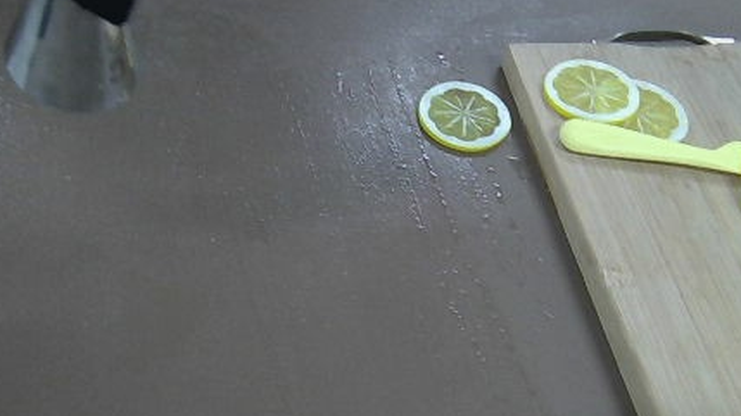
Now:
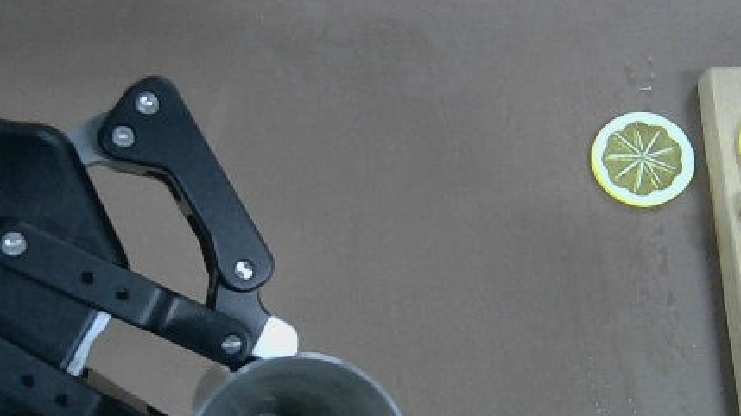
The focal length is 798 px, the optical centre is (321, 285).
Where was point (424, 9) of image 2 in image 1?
[253, 12]
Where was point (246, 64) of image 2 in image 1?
hidden
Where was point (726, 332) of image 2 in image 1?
[568, 247]
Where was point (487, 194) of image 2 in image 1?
[327, 144]
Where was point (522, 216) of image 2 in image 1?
[362, 161]
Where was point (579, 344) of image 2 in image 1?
[433, 263]
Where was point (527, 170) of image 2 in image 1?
[362, 126]
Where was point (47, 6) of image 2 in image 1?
out of view
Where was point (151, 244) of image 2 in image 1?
out of view
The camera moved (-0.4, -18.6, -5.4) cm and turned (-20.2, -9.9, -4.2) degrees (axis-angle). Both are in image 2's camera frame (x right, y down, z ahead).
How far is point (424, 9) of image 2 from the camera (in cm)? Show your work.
In image 1: (253, 12)
Lens distortion: small
Without the rotation = (253, 12) rotated by (20.2, 9.9, 4.2) degrees = (430, -365)
Shift in y = -365 − 9 = -374 px
Pixels from centre = -365 − 285 = -650 px
Depth = (focal length × move down − pixels from centre × move ahead) / shift = (798 × (-18.6) − (-650) × (-5.4)) / (-374) = (-14842.8 − 3510) / (-374) = -18352.8 / (-374) = 49.1 cm
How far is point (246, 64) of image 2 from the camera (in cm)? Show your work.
In image 1: hidden, so can't triangulate
Depth by eye ≈ 48.3 cm
